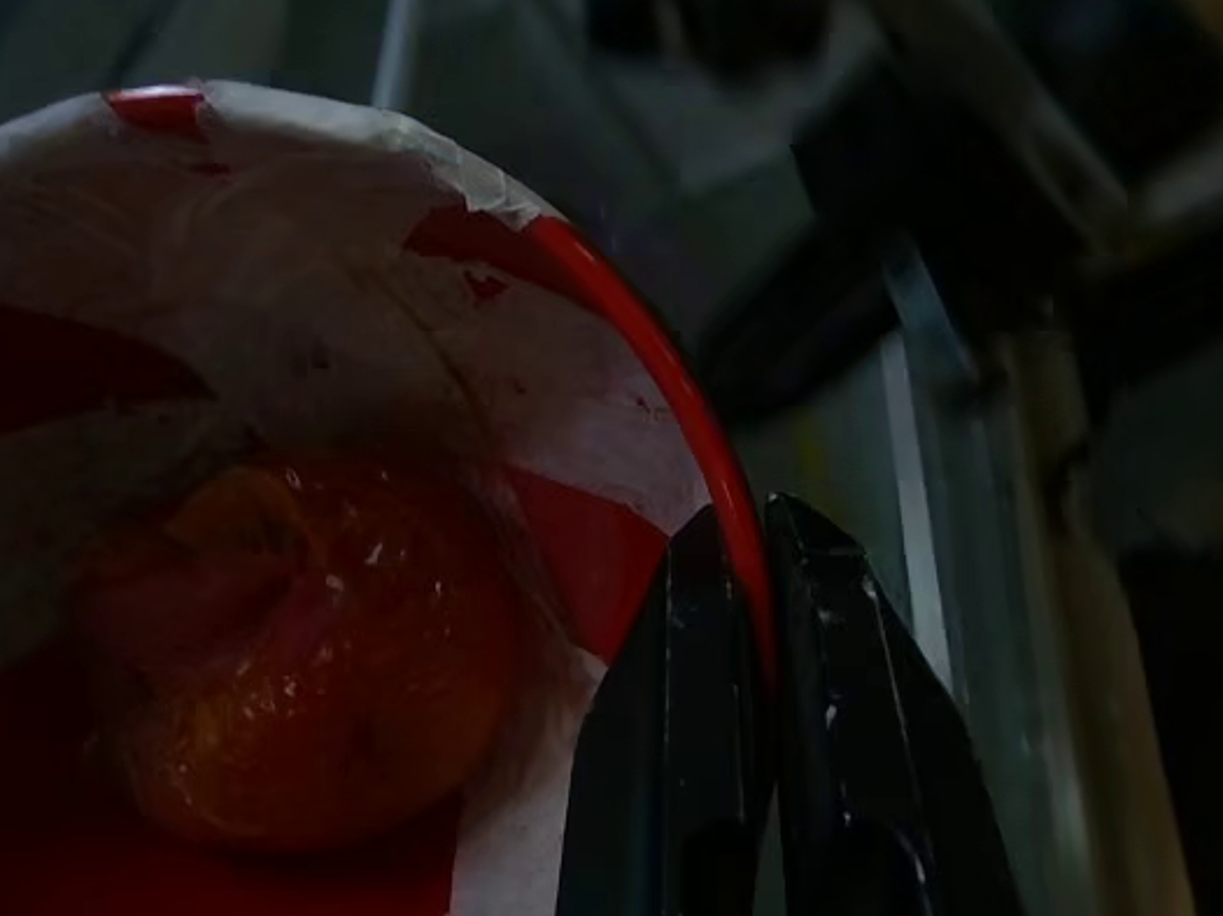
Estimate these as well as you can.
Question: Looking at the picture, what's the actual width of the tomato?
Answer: Just about 6.6 cm.

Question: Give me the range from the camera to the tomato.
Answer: The depth is 13.0 cm.

